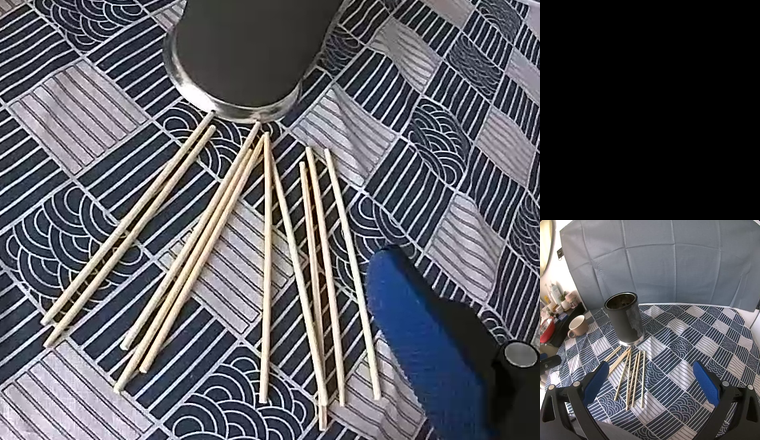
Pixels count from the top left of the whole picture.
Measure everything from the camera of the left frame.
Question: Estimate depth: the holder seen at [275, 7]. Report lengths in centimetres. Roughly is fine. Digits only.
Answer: 27

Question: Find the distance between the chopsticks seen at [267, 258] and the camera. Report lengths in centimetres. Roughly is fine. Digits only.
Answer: 33

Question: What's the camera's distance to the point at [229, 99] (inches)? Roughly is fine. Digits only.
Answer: 14

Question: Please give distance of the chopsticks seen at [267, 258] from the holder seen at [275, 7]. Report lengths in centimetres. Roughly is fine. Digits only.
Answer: 16

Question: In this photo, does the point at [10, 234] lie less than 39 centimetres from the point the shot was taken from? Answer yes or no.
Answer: Yes

